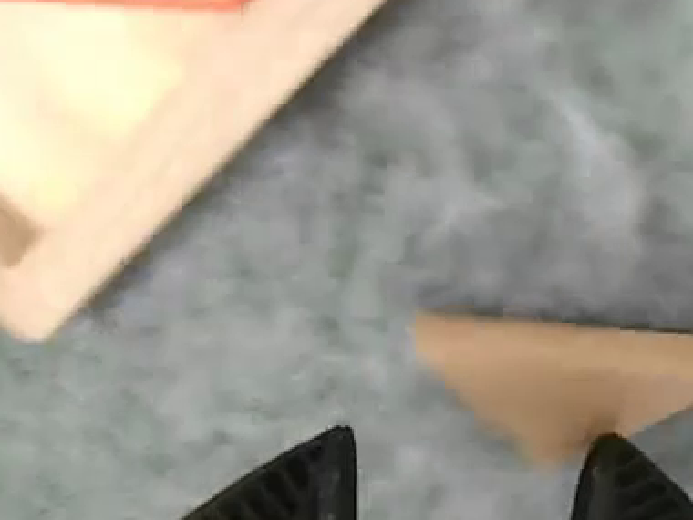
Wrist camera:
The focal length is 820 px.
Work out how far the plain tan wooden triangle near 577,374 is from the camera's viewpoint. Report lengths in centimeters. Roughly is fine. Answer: 11 centimeters
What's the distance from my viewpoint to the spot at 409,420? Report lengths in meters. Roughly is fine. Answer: 0.13 meters
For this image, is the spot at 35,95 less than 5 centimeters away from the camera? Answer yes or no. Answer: no
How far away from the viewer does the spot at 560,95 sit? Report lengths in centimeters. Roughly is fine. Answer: 10 centimeters
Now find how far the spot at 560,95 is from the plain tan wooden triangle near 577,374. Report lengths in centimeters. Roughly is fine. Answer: 4 centimeters
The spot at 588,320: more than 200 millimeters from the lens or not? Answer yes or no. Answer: no
